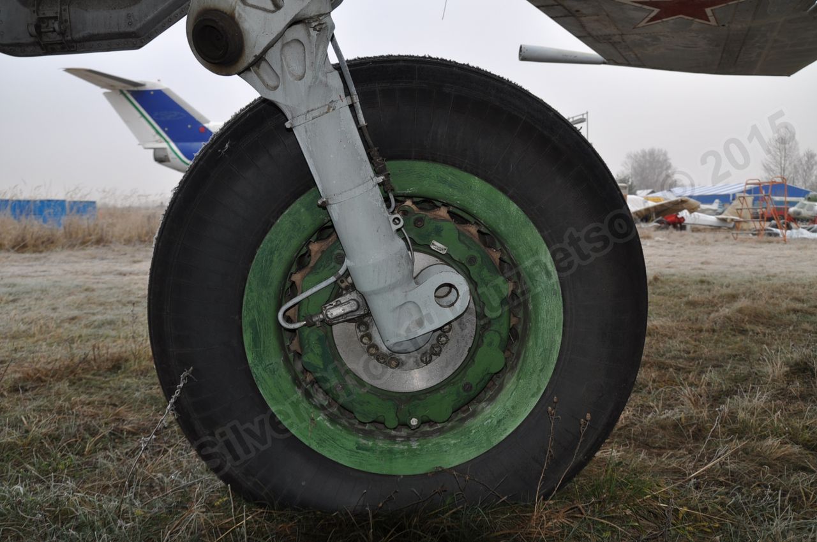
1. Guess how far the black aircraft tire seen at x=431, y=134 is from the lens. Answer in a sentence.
From the viewpoint of this photo, the black aircraft tire seen at x=431, y=134 is 142.4 cm away.
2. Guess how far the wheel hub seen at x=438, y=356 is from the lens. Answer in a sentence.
From the viewpoint of this photo, the wheel hub seen at x=438, y=356 is 145.6 cm away.
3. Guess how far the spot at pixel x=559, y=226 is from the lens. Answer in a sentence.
From the viewpoint of this photo, the spot at pixel x=559, y=226 is 142.9 cm away.
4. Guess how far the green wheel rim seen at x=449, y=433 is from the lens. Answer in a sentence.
From the viewpoint of this photo, the green wheel rim seen at x=449, y=433 is 144.4 cm away.
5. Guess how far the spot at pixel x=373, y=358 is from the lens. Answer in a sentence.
From the viewpoint of this photo, the spot at pixel x=373, y=358 is 145.5 cm away.
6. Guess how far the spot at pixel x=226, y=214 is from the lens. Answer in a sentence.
From the viewpoint of this photo, the spot at pixel x=226, y=214 is 140.7 cm away.
